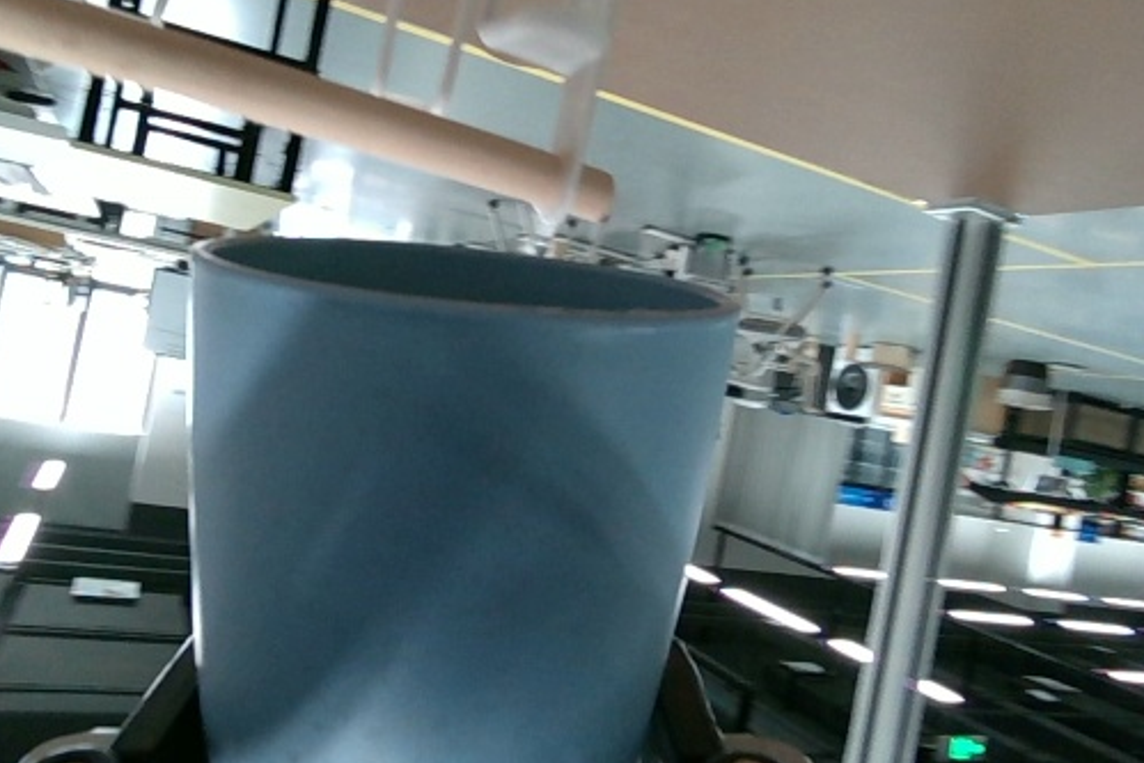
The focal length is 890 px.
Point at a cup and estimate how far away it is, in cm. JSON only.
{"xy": [441, 530], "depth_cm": 9.1}
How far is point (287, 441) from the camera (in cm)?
9.2
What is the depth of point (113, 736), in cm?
12.1
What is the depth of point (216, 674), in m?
0.110
